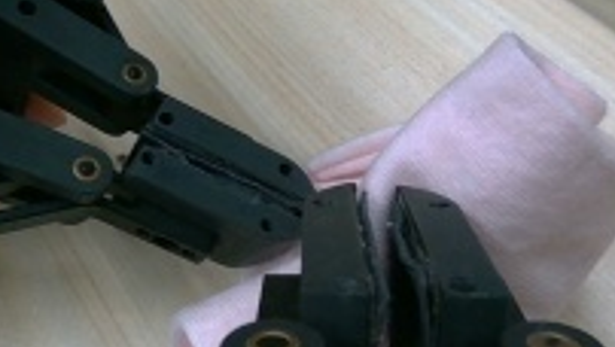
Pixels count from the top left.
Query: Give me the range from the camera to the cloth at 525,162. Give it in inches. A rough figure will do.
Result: 3 in.
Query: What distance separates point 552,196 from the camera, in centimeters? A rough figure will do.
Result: 9 cm.
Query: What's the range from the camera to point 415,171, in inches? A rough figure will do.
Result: 4 in.
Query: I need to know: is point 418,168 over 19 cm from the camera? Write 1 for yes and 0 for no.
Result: 0
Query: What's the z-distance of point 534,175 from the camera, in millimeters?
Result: 87 mm.
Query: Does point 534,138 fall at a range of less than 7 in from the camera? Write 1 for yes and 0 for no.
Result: 1
